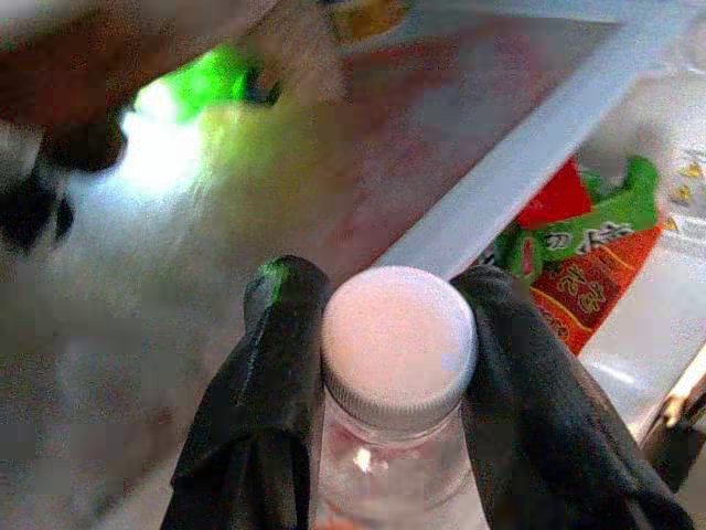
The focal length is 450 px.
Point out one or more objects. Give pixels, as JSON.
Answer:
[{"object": "clear bottle", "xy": [385, 463]}]

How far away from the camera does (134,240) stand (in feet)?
0.914

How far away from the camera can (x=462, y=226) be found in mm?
221

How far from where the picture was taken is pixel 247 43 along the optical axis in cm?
32.1

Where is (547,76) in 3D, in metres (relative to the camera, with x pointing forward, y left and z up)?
(0.297, -0.124, 0.123)

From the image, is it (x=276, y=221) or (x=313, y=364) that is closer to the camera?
(x=313, y=364)

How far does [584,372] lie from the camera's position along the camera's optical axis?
0.219 ft

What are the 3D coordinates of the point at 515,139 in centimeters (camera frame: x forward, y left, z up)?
(25.9, -9.0, 7.1)

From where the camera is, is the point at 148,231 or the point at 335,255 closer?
the point at 335,255

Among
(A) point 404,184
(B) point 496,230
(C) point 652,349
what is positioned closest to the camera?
(B) point 496,230

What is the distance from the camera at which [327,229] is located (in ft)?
0.801

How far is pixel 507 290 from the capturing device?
0.085 meters

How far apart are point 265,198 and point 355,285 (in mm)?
206

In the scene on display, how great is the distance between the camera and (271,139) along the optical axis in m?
0.323

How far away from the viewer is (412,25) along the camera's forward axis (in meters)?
0.400

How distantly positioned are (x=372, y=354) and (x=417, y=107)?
265 millimetres

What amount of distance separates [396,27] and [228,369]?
413 mm
